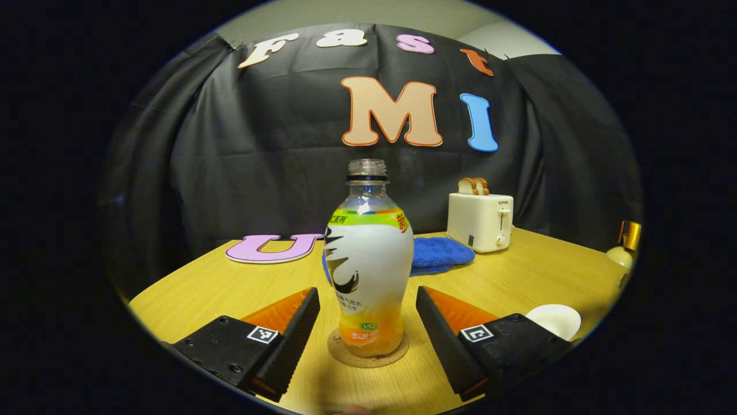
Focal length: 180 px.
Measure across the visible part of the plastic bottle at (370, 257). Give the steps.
True span ≈ 5.6 cm
Edges: (324, 255), (412, 260)
Span in the image = sqrt((412 - 324)^2 + (260 - 255)^2) = 88 px
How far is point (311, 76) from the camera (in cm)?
52.2
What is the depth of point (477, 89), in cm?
59.5
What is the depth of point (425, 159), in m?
0.61
